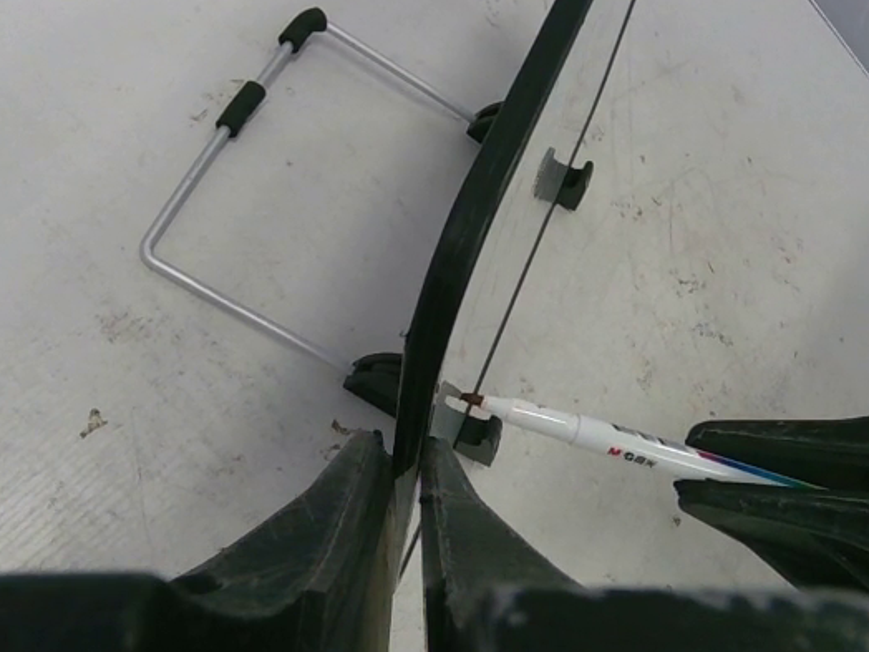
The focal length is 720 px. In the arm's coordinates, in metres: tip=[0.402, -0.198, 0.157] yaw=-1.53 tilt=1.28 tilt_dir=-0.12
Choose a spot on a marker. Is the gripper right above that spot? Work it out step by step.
Marker: pixel (616, 442)
Where the gripper would land: (238, 529)
Offset right in the picture ≈ 0.080 m
Offset up in the picture ≈ 0.018 m
Picture right, in the arm's axes = (cos(yaw), sin(yaw)) = (cos(-1.53), sin(-1.53)) = (0.041, -0.999)
Picture up, in the arm's axes = (-sin(yaw), cos(yaw)) = (0.999, 0.041)
Move = offset right * picture right + offset up * picture up = 0.080 * (0.041, -0.999) + 0.018 * (0.999, 0.041) = (0.021, -0.079) m
New position = tip + move = (0.402, -0.198) + (0.021, -0.079) = (0.423, -0.277) m
Length of the move = sqrt(0.021^2 + (-0.079)^2) = 0.082 m
Lined up (within 0.02 m)? 0.082 >= 0.02, so no
